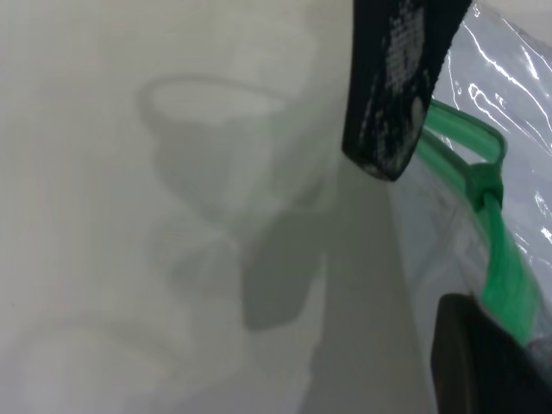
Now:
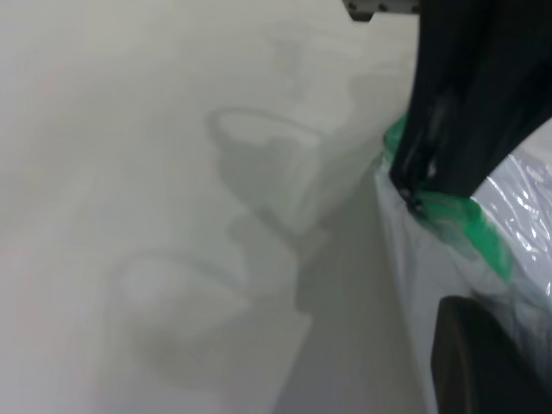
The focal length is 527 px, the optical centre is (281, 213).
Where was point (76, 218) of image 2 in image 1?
out of view
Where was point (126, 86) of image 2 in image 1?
[13, 43]
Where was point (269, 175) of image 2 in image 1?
[200, 138]
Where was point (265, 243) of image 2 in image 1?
[198, 228]
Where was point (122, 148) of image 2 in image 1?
[9, 126]
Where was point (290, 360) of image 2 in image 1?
[232, 377]
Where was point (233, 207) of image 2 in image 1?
[154, 187]
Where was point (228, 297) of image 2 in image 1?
[153, 305]
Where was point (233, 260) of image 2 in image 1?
[157, 256]
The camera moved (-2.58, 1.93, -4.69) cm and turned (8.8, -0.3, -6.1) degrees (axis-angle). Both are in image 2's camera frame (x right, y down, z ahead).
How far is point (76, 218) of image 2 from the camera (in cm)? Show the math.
Match in image 1: out of view, so can't triangulate
Depth by eye ≈ 23.3 cm
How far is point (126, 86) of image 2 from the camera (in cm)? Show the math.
Match in image 1: (13, 43)
Lens distortion: small
Corrected for the turn = (13, 43) rotated by (-8.8, 0.3, 6.1) degrees = (42, 103)
Shift in x = 42 - 126 = -84 px
Pixels from centre = 42 - 281 = -239 px
Depth = (focal length * move right - pixels from centre * move ahead) / shift = (527 * (-2.58) - (-239) * (-4.69)) / (-84) = (-1359.66 - 1120.91) / (-84) = -2480.57 / (-84) = 29.5 cm
